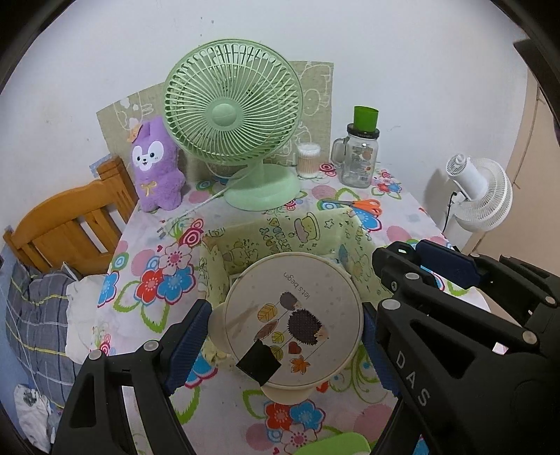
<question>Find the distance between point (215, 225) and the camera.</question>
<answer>approximately 16 inches</answer>
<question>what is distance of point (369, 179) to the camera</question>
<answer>approximately 18 inches</answer>
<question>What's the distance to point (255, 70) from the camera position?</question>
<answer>approximately 8 inches</answer>
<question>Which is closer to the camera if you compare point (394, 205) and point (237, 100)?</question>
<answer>point (237, 100)</answer>
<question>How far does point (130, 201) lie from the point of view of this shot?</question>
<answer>approximately 19 inches</answer>
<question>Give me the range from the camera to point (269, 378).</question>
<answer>approximately 4 inches</answer>
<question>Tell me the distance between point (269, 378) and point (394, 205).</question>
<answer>approximately 18 inches</answer>
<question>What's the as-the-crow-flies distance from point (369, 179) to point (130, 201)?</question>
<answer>approximately 24 inches</answer>
